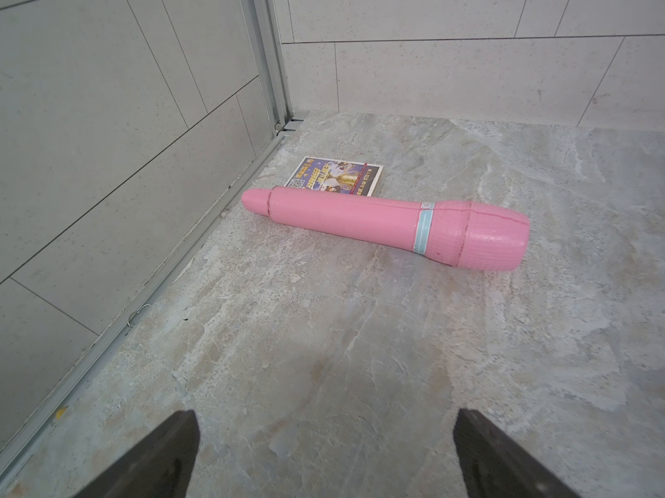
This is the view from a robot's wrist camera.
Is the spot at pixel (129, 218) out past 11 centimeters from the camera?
yes

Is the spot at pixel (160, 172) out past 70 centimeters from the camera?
no

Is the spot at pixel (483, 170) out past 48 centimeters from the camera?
no

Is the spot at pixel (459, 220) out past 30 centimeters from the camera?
no

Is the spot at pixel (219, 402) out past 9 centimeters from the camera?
yes

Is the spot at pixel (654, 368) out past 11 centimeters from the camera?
yes

